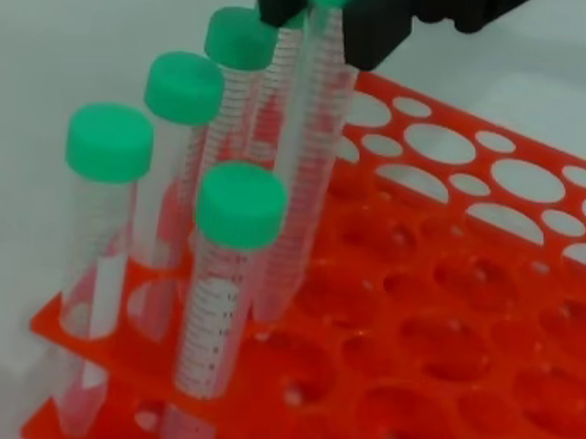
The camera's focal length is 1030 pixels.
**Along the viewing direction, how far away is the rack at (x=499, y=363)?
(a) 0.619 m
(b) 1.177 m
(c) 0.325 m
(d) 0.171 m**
c

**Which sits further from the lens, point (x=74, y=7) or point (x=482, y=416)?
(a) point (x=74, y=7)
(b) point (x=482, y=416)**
a

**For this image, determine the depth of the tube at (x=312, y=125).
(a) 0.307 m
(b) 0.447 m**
a

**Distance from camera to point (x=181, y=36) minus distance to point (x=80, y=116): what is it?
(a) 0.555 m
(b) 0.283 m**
b

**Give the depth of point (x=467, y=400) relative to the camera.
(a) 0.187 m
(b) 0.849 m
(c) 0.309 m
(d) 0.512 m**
c

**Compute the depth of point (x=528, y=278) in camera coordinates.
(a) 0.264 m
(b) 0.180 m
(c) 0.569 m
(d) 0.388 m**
d

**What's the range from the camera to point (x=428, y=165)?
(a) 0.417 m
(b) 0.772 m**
a

